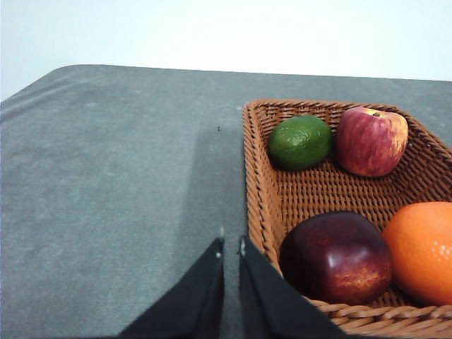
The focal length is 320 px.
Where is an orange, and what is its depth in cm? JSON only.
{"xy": [424, 250], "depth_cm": 20.1}
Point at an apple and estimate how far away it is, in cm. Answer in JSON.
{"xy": [371, 140], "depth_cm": 31.8}
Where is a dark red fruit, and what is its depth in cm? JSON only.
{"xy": [338, 258], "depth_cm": 18.8}
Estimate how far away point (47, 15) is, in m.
0.651
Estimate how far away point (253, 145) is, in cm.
29.9
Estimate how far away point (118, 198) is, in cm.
32.7
